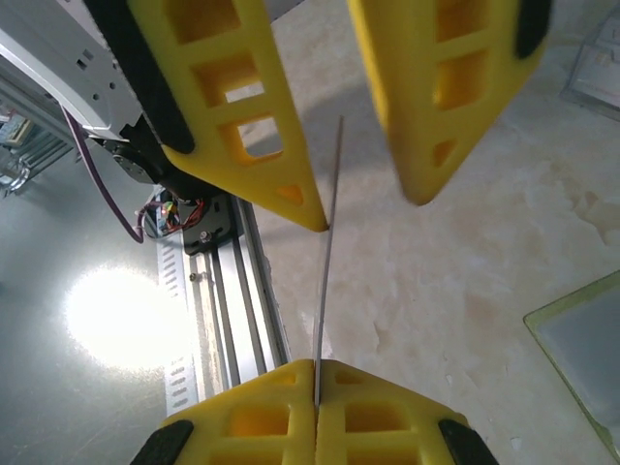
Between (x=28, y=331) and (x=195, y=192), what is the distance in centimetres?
33.4

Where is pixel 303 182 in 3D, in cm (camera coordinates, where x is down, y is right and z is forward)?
(-1.1, -0.1, 8.0)

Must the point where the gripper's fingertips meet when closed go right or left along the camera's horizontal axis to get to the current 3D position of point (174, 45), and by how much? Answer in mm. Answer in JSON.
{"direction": "left", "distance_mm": 23}

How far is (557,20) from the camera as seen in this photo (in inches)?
14.69

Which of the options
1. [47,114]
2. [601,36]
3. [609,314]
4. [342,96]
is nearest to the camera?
[609,314]

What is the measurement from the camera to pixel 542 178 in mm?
315

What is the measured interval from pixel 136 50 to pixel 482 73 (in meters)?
0.06

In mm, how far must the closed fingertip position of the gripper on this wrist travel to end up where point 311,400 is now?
23

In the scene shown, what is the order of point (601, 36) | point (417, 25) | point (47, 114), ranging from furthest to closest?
point (47, 114) → point (601, 36) → point (417, 25)

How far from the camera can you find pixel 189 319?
41.9 cm

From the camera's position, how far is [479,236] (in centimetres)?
31.7

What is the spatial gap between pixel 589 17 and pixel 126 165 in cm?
48.0

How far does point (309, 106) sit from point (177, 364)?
1.115 feet

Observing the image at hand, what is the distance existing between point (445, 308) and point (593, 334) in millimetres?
97

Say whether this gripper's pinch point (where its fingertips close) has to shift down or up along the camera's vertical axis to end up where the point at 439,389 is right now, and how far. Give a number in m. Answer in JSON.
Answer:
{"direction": "down", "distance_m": 0.079}

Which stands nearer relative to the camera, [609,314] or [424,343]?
[609,314]

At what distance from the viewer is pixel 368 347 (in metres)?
0.32

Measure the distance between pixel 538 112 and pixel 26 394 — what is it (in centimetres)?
66.7

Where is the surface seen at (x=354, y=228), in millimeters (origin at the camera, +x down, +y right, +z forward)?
(-8, 43, 374)

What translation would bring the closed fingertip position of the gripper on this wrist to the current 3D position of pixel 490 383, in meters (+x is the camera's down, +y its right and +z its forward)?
(0.069, 0.128, 0.176)

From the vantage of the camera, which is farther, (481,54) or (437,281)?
(437,281)

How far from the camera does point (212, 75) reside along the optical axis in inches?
2.86

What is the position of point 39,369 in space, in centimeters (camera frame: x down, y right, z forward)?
(17.4, -35.5, 49.4)

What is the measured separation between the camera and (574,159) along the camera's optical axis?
309mm

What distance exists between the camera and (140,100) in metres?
0.07

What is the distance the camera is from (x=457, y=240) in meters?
0.32

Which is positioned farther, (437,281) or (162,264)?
(162,264)
